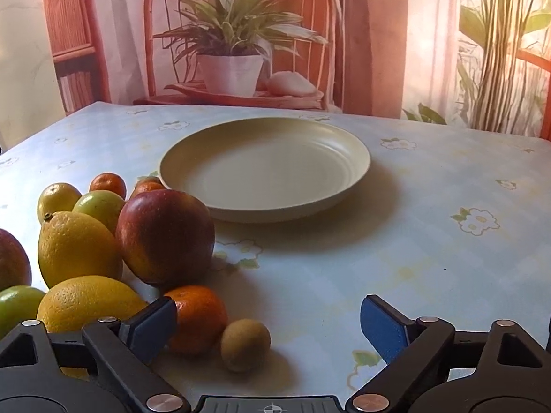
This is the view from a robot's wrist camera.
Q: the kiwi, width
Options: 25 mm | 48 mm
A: 25 mm
